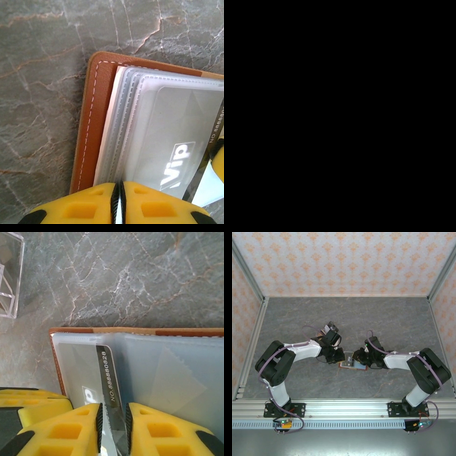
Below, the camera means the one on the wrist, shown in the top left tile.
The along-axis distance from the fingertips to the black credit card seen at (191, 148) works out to 2 cm.
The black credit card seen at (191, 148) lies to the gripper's right.
